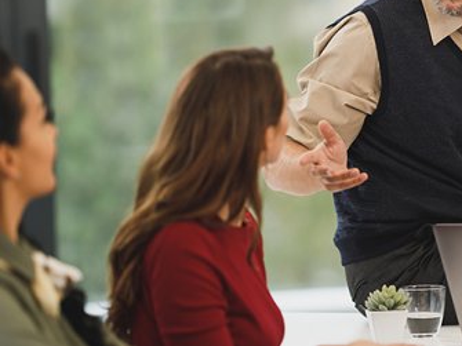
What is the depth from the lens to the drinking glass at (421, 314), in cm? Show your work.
Opposite edges: (423, 284), (423, 338)
Physical size across the view: about 10.3 cm
Size in the image = 338 - 284 = 54 px
Focal length: about 2330 px
Distance = focal length * physical size / size in the image = 2330 * 10.3 / 54 = 444.4 cm
